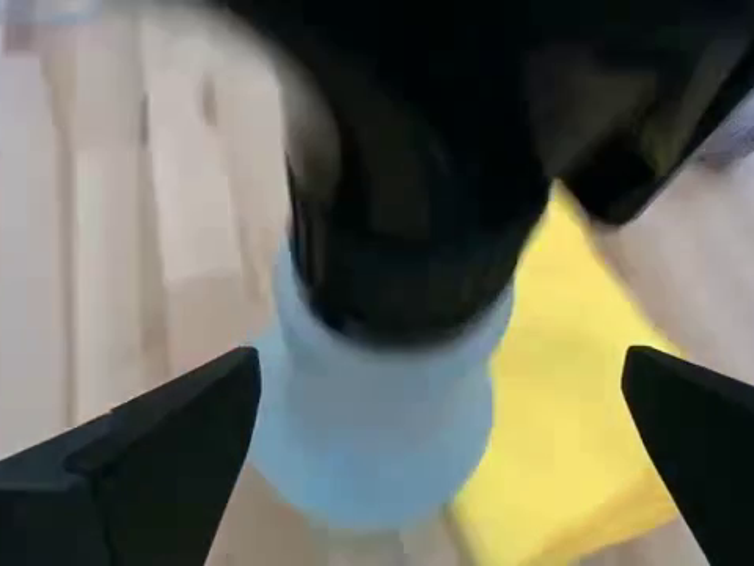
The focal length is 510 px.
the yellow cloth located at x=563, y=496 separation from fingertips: 18 centimeters
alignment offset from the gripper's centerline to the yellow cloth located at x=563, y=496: 7 centimeters right and 13 centimeters down
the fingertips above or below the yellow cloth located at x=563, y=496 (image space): above
